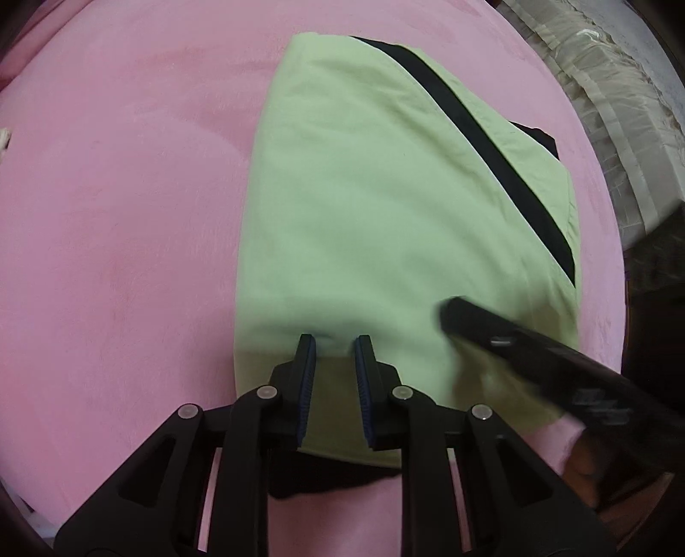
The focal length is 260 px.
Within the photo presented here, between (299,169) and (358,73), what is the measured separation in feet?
0.305

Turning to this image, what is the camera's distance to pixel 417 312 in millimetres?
137

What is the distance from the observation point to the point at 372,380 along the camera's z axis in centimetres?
8.3

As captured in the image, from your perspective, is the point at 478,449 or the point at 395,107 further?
the point at 395,107

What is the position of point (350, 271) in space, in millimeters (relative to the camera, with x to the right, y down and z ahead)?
(7, -3, 133)

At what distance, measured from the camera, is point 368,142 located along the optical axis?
14.3 centimetres

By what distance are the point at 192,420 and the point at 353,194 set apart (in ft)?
0.420

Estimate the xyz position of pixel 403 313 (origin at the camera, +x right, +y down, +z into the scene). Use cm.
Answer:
(3.6, 1.9, 13.5)

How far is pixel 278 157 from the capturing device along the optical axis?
0.137m

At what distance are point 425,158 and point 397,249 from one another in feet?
0.212

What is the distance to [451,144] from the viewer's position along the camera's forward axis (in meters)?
0.148

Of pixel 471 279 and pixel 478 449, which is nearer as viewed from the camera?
pixel 478 449

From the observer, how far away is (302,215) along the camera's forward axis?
134 millimetres

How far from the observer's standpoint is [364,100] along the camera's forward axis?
0.474 feet

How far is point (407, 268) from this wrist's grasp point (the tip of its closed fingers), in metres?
0.056

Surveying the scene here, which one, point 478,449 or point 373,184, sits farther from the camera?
point 373,184

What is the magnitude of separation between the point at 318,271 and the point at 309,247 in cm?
1.3

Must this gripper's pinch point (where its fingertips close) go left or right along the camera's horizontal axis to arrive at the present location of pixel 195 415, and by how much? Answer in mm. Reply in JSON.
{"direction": "left", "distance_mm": 42}

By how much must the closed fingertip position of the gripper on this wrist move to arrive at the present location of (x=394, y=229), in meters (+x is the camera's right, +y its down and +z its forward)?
(0.032, -0.061, 0.009)

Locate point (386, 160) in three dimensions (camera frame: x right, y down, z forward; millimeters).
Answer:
(29, -69, 143)

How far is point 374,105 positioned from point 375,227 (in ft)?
0.285

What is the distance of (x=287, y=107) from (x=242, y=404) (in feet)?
0.533

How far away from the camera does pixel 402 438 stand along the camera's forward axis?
0.202ft

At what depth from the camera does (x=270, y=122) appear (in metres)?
0.139
